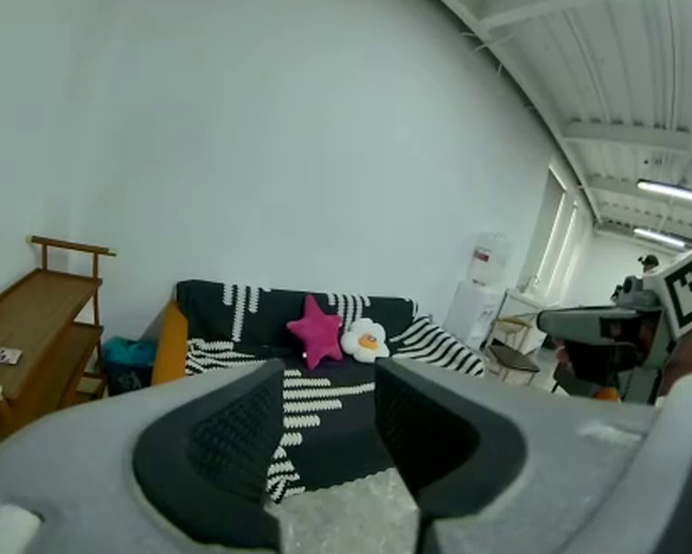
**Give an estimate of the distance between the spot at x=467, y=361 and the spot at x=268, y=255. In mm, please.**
Looks like 1377 millimetres.

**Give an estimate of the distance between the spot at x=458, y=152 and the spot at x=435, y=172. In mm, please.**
Looks like 323 millimetres.

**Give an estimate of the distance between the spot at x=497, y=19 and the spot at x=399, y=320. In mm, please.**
Looks like 2302 millimetres.

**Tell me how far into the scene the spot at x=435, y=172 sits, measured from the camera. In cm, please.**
That's 166.2 centimetres.

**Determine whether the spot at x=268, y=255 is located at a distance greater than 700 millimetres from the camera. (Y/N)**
Y

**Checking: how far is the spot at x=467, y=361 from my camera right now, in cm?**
Around 155.8 centimetres.

